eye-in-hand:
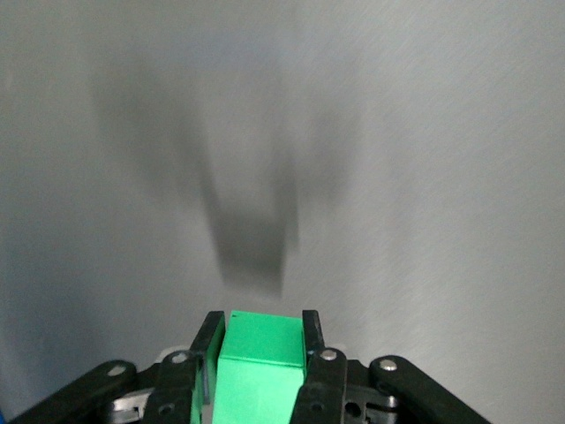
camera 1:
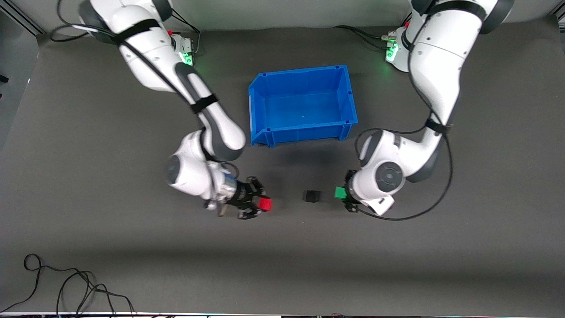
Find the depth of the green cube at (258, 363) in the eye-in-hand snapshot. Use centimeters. 13.0cm
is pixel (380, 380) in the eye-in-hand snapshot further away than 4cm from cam Yes
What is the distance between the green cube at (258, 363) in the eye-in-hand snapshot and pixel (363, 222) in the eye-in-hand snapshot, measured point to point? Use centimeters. 9.6cm
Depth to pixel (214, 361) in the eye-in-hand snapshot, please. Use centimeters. 13.5cm
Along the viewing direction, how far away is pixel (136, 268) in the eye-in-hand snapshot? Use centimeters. 21.4cm
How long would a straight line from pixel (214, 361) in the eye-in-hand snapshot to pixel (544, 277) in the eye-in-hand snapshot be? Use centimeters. 17.9cm
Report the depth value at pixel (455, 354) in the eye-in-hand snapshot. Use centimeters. 20.6cm
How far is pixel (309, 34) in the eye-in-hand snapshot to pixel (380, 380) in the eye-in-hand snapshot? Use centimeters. 15.1cm
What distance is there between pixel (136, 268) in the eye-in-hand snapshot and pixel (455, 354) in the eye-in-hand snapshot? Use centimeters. 20.4cm
